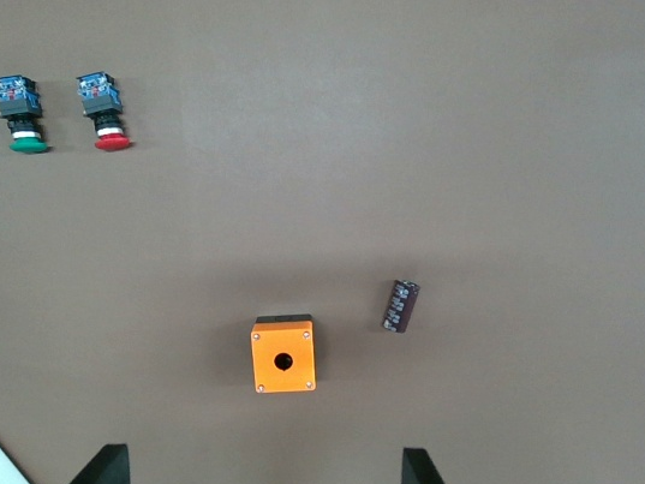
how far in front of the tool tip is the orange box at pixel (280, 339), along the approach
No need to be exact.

38 centimetres forward.

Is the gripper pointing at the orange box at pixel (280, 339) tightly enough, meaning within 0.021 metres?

No

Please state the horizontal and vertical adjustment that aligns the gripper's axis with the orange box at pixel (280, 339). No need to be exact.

1 centimetre left / 4 centimetres down.

